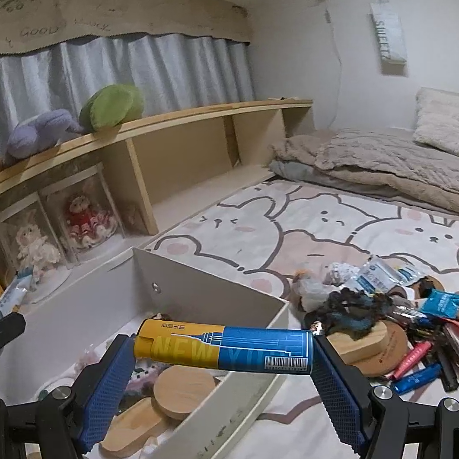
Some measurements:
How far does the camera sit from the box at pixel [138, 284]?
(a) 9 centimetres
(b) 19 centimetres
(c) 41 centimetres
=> (c) 41 centimetres
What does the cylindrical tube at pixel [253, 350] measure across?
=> 2 centimetres
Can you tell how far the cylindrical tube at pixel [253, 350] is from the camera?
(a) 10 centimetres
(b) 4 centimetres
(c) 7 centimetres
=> (a) 10 centimetres
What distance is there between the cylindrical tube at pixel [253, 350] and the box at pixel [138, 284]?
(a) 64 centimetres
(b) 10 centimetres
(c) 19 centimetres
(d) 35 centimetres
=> (d) 35 centimetres
